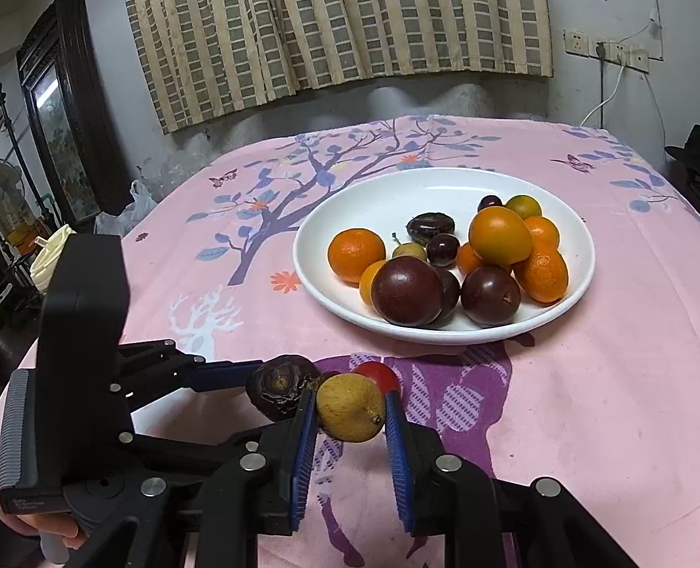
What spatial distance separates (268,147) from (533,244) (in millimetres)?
632

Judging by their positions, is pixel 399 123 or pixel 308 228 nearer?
pixel 308 228

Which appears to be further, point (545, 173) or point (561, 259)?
point (545, 173)

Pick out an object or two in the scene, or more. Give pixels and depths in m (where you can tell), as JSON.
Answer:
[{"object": "cream-lidded cup", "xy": [49, 256]}, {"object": "white plate", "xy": [403, 191], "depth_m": 0.363}, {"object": "small yellow fruit", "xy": [349, 408], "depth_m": 0.109}]

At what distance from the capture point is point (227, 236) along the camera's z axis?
399 millimetres

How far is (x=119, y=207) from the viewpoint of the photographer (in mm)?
1302

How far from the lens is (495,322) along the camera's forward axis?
19.2cm

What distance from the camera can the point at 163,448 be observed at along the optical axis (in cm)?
11.5

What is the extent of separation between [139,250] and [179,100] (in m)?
0.980

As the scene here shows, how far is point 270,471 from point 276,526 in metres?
0.016

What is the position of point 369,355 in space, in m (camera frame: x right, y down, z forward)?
(0.013, 0.047, 0.217)

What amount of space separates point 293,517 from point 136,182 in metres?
1.437

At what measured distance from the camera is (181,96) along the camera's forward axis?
1022 mm

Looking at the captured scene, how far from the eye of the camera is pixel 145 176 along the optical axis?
1.390 metres

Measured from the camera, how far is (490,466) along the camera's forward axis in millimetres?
142

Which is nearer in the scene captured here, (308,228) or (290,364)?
(290,364)

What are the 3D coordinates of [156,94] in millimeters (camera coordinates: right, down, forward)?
(-772, -790, 1016)

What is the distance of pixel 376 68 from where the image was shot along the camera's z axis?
2.962ft
